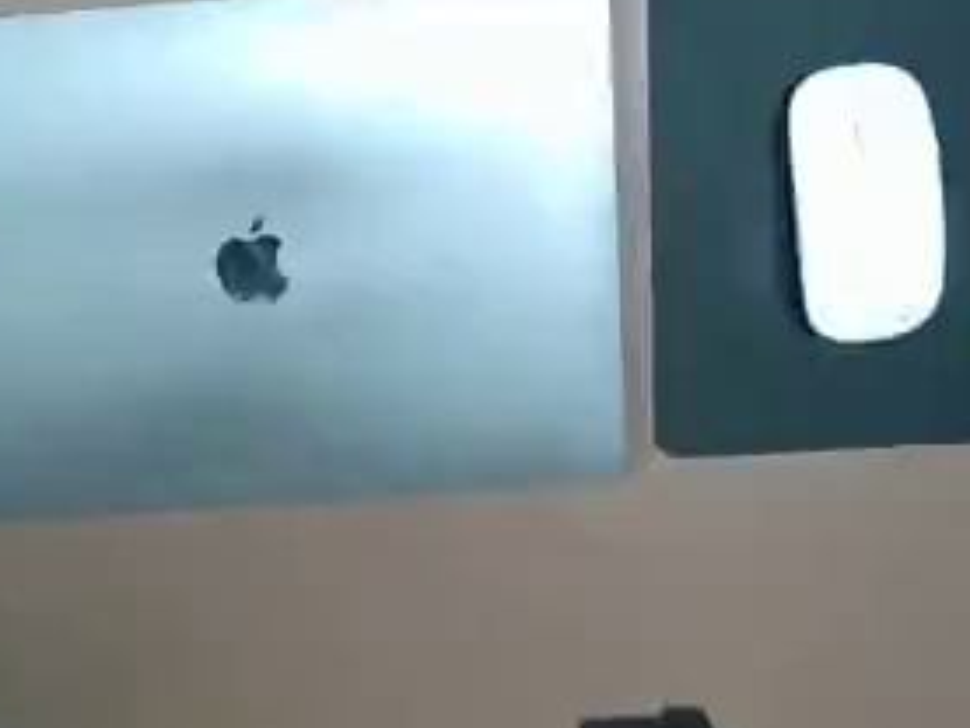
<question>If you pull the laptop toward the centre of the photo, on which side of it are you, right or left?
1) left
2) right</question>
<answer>2</answer>
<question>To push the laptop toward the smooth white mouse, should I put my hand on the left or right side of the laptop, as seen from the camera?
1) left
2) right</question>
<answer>1</answer>
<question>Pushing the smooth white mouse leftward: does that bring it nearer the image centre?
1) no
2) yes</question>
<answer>2</answer>
